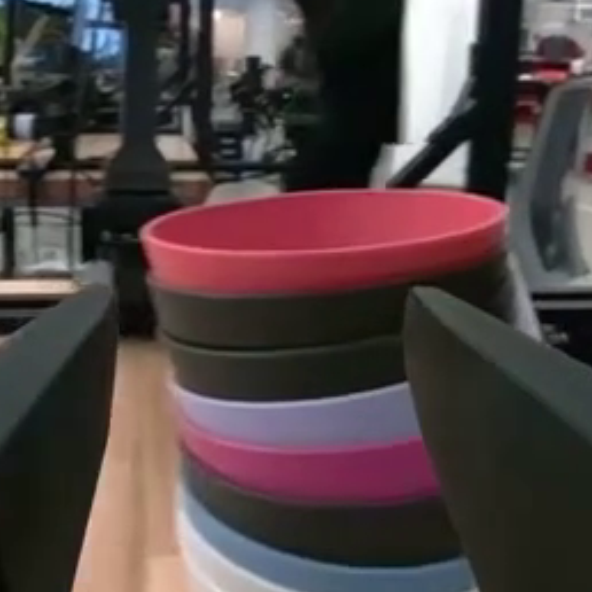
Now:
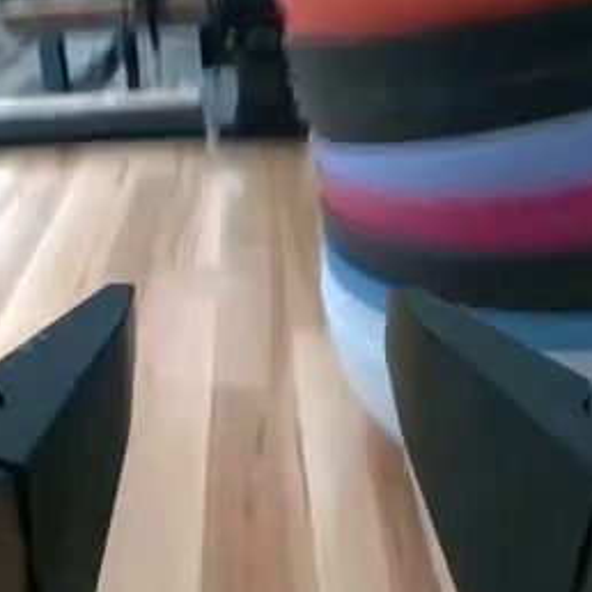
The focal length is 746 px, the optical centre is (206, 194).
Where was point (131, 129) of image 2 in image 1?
[0, 325]
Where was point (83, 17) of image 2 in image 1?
out of view
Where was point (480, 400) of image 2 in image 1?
on the gripper
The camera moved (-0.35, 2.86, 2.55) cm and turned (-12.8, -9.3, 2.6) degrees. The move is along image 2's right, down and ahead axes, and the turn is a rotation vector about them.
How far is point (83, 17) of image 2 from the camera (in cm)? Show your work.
In image 1: out of view, so can't triangulate
Depth ≈ 171.4 cm
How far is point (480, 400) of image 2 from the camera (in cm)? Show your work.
In image 1: it moves with the camera, so can't triangulate
Depth ≈ 7.9 cm
